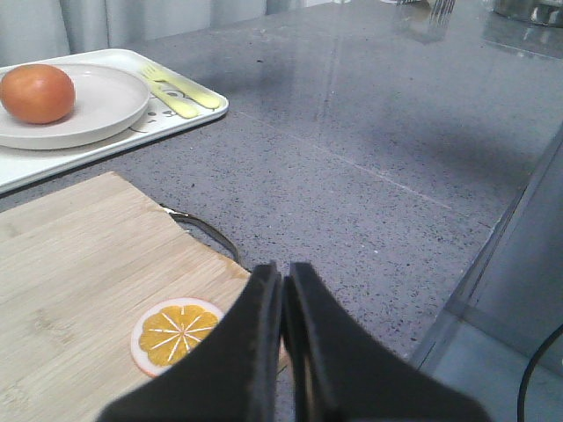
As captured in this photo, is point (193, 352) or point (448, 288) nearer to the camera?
point (193, 352)

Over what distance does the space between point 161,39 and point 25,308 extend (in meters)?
0.624

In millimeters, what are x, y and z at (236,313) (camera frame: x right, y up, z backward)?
(-10, -26, -93)

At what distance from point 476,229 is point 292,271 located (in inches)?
12.98

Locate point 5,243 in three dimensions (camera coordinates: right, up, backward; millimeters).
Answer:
(-198, -37, -311)

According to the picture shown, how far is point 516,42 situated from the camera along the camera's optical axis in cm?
96.4

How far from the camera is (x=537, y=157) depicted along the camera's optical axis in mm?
523

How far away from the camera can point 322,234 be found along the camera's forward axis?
0.373m

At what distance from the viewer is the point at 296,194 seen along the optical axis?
16.44 inches

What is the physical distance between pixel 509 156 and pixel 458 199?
0.445 ft

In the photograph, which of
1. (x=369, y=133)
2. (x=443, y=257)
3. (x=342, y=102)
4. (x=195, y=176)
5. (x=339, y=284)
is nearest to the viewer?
(x=339, y=284)

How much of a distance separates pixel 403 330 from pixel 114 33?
2.200 ft

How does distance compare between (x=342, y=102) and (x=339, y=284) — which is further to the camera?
(x=342, y=102)

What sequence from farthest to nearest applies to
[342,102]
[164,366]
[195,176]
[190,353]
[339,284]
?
[342,102] > [195,176] > [339,284] > [164,366] > [190,353]

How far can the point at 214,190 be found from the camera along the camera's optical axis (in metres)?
0.413

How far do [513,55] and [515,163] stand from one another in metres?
0.480

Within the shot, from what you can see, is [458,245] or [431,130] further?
[431,130]

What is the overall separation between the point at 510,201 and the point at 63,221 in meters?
0.413

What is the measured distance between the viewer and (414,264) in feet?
1.156

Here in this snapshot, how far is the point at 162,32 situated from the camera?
821 mm

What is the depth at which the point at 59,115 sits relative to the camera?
47.0 centimetres

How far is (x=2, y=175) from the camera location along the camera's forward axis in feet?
1.304

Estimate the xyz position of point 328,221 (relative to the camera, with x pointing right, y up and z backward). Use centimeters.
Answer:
(4.2, -2.7, -38.9)
